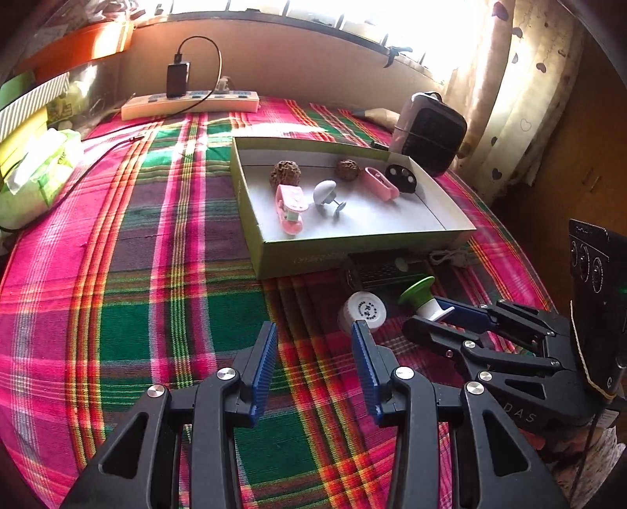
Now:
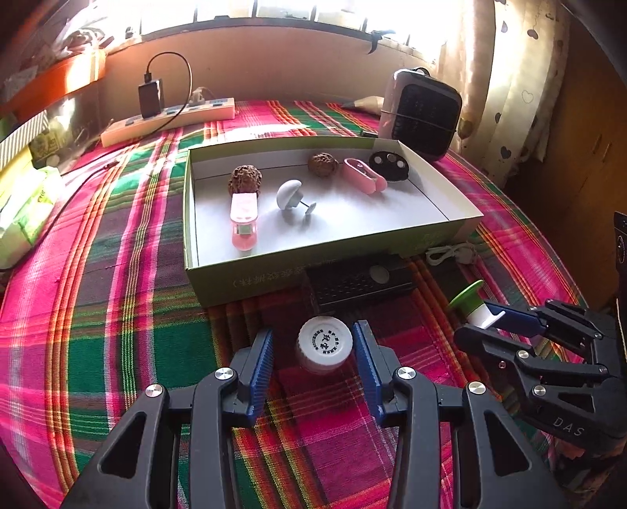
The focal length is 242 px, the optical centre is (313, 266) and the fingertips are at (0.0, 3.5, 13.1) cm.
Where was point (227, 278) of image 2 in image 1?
[292, 254]
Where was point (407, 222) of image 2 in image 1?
[415, 227]
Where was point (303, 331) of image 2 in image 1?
[351, 301]
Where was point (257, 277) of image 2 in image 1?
[312, 256]
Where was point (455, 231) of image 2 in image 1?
[453, 240]
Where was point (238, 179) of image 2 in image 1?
[282, 172]
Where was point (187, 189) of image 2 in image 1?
[240, 173]
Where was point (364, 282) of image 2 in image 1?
[392, 269]
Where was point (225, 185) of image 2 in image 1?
[266, 175]
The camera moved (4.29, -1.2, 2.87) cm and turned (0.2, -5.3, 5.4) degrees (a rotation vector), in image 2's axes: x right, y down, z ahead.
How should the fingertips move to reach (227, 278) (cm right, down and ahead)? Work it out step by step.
Match in image 1: (292, 254)
Lens distortion: small
Corrected for the turn = (292, 254) rotated by (-0.2, 5.3, -5.4) degrees = (313, 256)
Parallax in x = 313 − 227 = 86 px
Pixels from centre = 313 − 313 = 0 px
Depth = (focal length × move right − pixels from centre × move ahead) ÷ parallax = (242 × 4.29 − 0 × 2.87) ÷ 86 = (1038.18 − 0) ÷ 86 = 1038.18 ÷ 86 = 12.1 cm
Right of the camera ≈ -4.5 cm
Down from the camera ≈ 0.6 cm
Offset = (right, down, depth) − fingertips = (-4.5, 0.6, 12.1) − (0.0, 3.5, 13.1) = (-4.5, -2.9, -1.0) cm
Between the fingers? no
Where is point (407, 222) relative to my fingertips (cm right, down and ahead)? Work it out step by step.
Match in image 1: (415, 227)
Lens distortion: too large to triangulate
Depth ≈ 20.8 cm
Right of the camera ≈ 8.6 cm
Down from the camera ≈ -4.0 cm
Offset = (right, down, depth) − fingertips = (8.6, -4.0, 20.8) − (0.0, 3.5, 13.1) = (8.6, -7.5, 7.7) cm
Between the fingers? no
